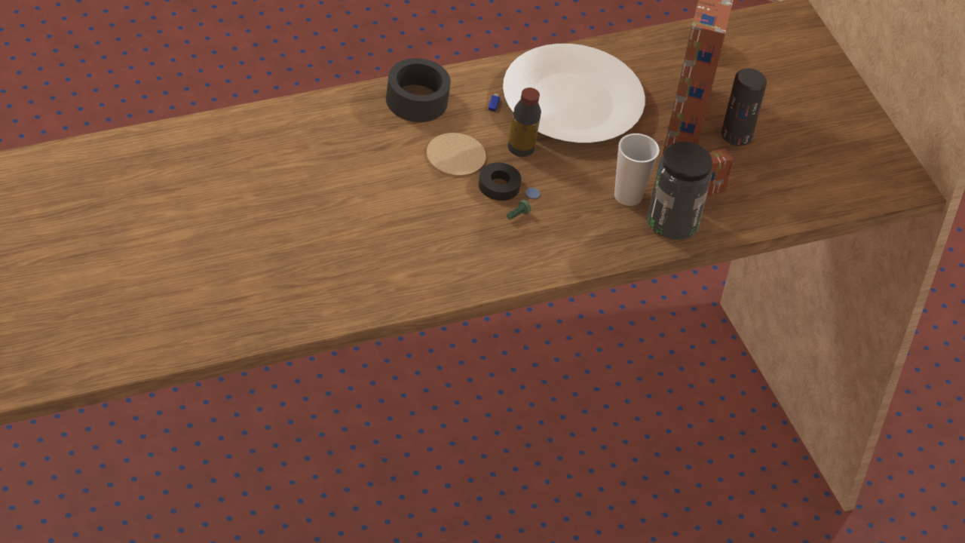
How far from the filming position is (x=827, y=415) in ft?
16.831

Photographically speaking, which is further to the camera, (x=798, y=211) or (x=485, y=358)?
(x=485, y=358)

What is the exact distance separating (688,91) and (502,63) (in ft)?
1.255

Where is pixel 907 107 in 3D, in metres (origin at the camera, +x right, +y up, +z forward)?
(0.711, 0.274, 4.614)

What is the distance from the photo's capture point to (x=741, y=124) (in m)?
4.547

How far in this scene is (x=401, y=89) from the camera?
14.816 feet

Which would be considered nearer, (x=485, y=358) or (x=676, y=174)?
(x=676, y=174)

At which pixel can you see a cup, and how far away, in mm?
(634, 167), 4387 mm

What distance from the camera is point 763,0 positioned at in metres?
6.119

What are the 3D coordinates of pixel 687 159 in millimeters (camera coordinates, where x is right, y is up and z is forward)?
(322, 176, 4337)

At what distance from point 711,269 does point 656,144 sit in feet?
3.799

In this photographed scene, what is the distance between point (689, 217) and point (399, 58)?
62.89 inches

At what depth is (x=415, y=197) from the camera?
4.419 m

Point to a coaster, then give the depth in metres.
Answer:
[456,154], 4.489 metres

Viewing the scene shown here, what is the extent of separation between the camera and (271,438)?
5105 millimetres

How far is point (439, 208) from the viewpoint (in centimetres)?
440.8

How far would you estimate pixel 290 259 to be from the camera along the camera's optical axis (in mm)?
4294

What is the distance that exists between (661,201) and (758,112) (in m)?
0.290

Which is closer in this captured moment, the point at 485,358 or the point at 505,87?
the point at 505,87
